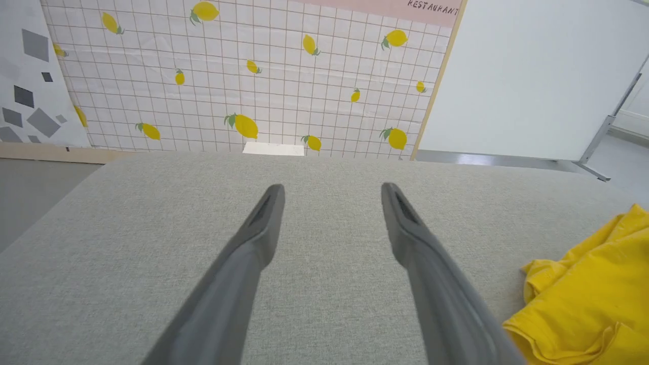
Q1. In this picture, how far from the camera is the white panel @ (532, 76)?
A: 109.0 cm
B: 65.0 cm
C: 182.7 cm
D: 306.3 cm
A1. A

Q2. Depth reading at the lemon-print wall @ (243, 76)?
A: 81.3 cm
B: 40.1 cm
A2. A

Q3. For this image, determine the depth of point (352, 105).
A: 90.1 cm
B: 53.8 cm
A3. A

Q4. depth of the garment @ (593, 294)
A: 6.7 cm
B: 19.0 cm
C: 11.3 cm
D: 4.0 cm
A4. B

Q5. In this image, is point (57, 147) over 40 cm away from the camera?
A: No
B: Yes
A5. B

